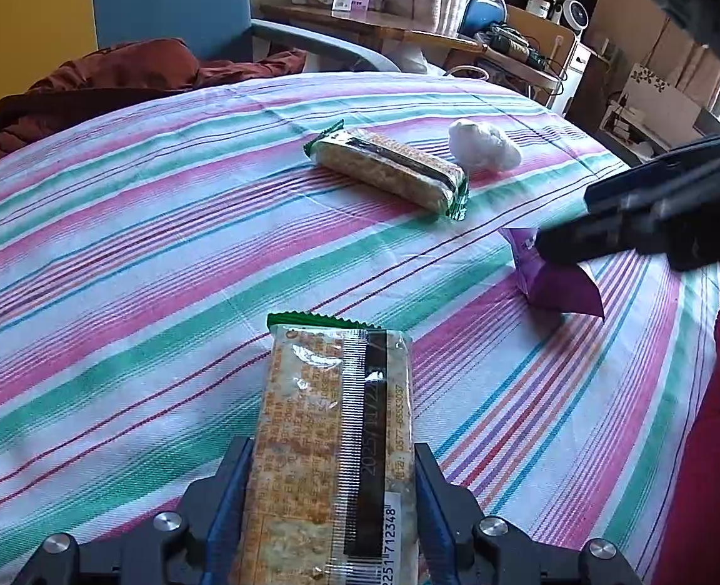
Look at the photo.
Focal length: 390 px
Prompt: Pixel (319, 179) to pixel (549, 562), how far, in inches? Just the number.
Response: 9.1

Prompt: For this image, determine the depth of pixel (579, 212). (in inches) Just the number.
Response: 12.0

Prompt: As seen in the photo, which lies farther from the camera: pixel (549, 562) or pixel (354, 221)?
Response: pixel (354, 221)

